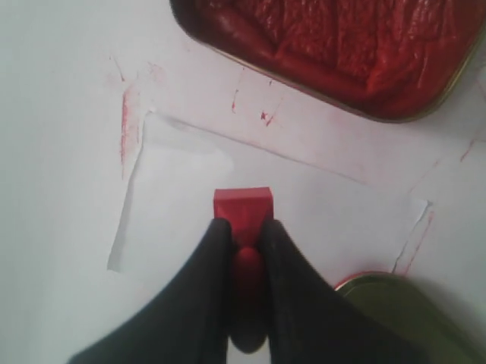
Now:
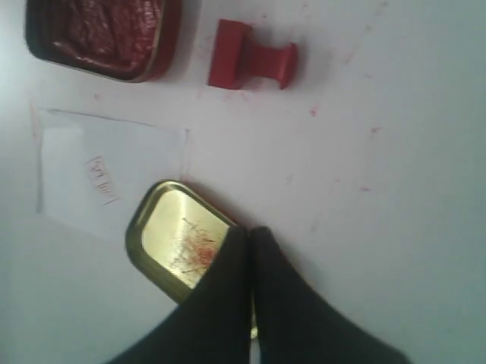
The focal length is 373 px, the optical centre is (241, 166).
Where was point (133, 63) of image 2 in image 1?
[370, 85]
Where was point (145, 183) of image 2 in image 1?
[330, 267]
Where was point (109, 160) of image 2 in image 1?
hidden
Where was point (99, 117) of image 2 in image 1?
[265, 155]
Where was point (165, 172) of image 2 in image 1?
[372, 257]
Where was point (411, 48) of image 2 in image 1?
out of view
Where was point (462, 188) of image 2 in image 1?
out of view
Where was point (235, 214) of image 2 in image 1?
[481, 333]
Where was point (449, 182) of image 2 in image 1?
out of view
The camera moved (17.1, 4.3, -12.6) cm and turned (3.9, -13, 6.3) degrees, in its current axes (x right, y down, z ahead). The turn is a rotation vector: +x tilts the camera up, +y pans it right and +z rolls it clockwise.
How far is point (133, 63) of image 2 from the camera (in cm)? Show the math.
Match in image 1: (370, 85)
Lens distortion: small
Without the rotation = (370, 85) rotated by (-3.9, 13, -6.3) degrees = (462, 84)
Parallax in x = 462 - 133 = 329 px
Pixels from centre = 462 - 241 = 221 px
Depth = (focal length · move right - pixels from centre · move ahead) / parallax = (373 · 17.1 - 221 · (-12.6)) / 329 = (6378.3 - (-2784.6)) / 329 = 9162.9 / 329 = 27.9 cm
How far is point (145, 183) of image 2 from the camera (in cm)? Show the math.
Match in image 1: (330, 267)
Lens distortion: small
Without the rotation = (330, 267) rotated by (-3.9, 13, -6.3) degrees = (443, 289)
Parallax in x = 443 - 145 = 298 px
Pixels from centre = 443 - 241 = 202 px
Depth = (focal length · move right - pixels from centre · move ahead) / parallax = (373 · 17.1 - 202 · (-12.6)) / 298 = (6378.3 - (-2545.2)) / 298 = 8923.5 / 298 = 29.9 cm
